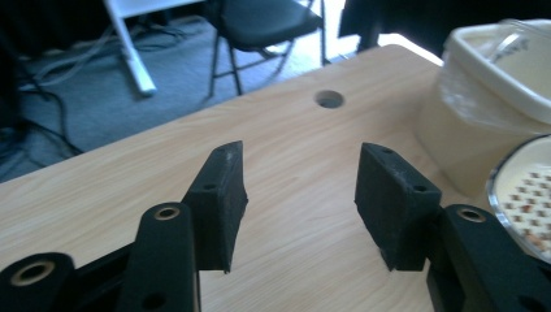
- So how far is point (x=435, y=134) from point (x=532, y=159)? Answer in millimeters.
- That's roughly 129 millimeters.
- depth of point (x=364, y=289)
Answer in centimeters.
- 27.7 centimeters, roughly.
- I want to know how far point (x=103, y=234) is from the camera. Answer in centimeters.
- I'd estimate 31.3 centimeters.
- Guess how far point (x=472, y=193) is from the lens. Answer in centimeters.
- Looks like 34.1 centimeters.
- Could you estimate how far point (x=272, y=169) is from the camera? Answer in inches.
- Looks like 14.7 inches.
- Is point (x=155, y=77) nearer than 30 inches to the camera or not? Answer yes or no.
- No
